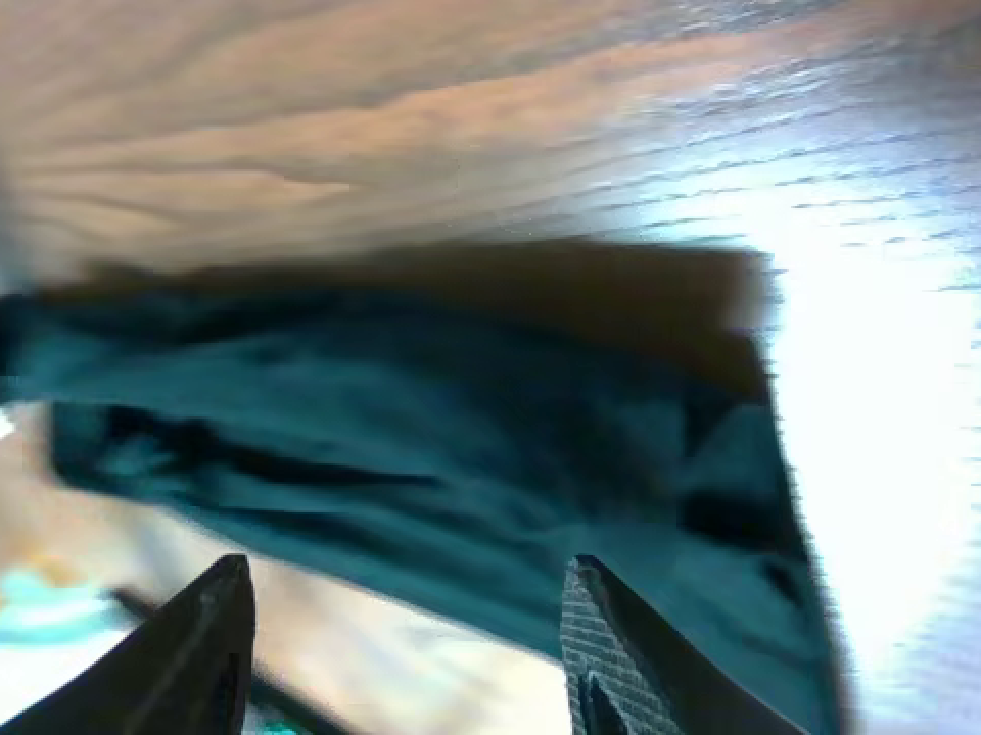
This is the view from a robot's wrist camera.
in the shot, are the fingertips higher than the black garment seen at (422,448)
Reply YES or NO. NO
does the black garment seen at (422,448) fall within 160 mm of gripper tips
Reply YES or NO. YES
